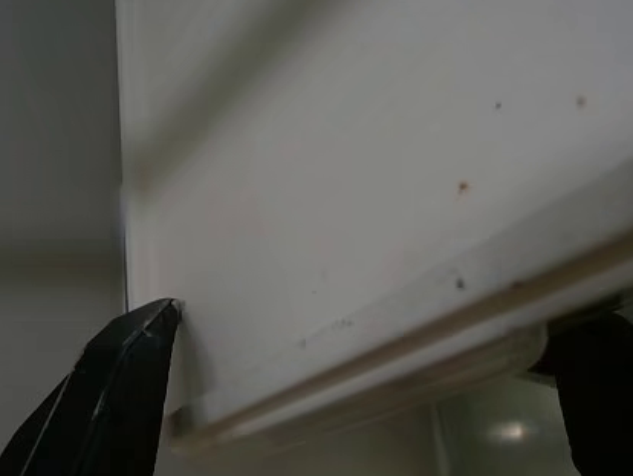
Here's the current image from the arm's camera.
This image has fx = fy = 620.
<question>Are the camera and the surface at <179, 435> separated by more than 7.3 inches?
A. No B. Yes</question>
<answer>A.</answer>
<question>The surface at <234, 143> is how far from the camera?
A. 5.1 inches B. 11.1 inches</question>
<answer>A.</answer>
<question>What's the depth of the surface at <266, 394> in this frame?
A. 7.6 inches B. 16.2 inches C. 3.6 inches D. 34.2 inches</question>
<answer>C.</answer>
<question>Compute the depth of the surface at <26, 466> in camera coordinates.
A. 2.8 inches B. 1.6 inches</question>
<answer>A.</answer>
<question>Does the surface at <173, 334> fall at a range of less than 2 inches from the camera?
A. Yes B. No</question>
<answer>B.</answer>
<question>So how far is the surface at <266, 394> from the surface at <234, 143>?
A. 4.1 inches B. 1.3 inches C. 2.3 inches</question>
<answer>C.</answer>
